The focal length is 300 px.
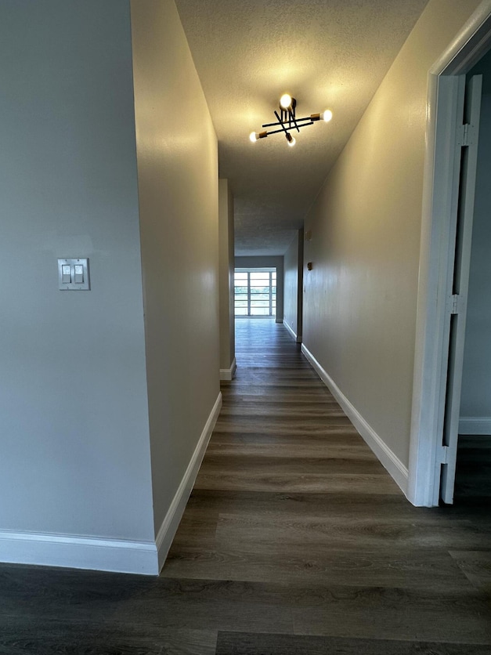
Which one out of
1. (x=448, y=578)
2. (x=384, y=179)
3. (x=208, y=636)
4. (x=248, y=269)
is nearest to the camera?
(x=208, y=636)

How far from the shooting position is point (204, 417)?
231 centimetres

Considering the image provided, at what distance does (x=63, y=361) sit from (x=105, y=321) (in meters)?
0.25

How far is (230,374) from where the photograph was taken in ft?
13.5

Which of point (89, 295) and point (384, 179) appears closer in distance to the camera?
point (89, 295)

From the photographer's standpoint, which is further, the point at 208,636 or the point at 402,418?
the point at 402,418

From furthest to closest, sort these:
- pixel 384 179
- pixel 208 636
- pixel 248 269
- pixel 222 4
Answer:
pixel 248 269, pixel 384 179, pixel 222 4, pixel 208 636

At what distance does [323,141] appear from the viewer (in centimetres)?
290

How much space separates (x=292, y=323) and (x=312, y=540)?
6932mm

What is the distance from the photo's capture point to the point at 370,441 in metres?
2.32

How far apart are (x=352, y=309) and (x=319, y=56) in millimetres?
1834

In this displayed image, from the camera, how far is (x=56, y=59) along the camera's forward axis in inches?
41.4

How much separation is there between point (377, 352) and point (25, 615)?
7.46ft

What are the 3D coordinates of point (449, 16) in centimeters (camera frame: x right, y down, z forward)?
(93, -142, 137)

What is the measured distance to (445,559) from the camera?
1342 mm

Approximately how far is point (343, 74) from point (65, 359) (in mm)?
2438

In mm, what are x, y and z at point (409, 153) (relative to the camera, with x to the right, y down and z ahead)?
(943, -1000, 1739)

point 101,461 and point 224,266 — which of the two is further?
point 224,266

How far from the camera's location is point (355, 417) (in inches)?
105

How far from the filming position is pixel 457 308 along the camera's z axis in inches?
60.7

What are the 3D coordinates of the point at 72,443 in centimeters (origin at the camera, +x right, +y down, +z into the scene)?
(-71, 48, 123)

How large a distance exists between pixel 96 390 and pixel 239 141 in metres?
2.76

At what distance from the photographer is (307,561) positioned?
4.34 ft
